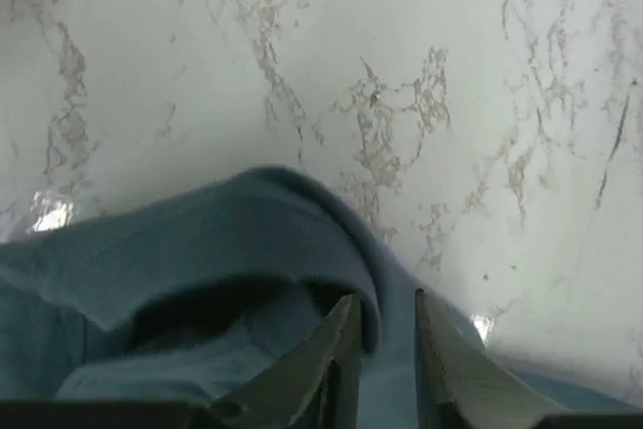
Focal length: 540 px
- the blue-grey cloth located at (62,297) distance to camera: 239 mm
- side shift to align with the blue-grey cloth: left by 145 mm
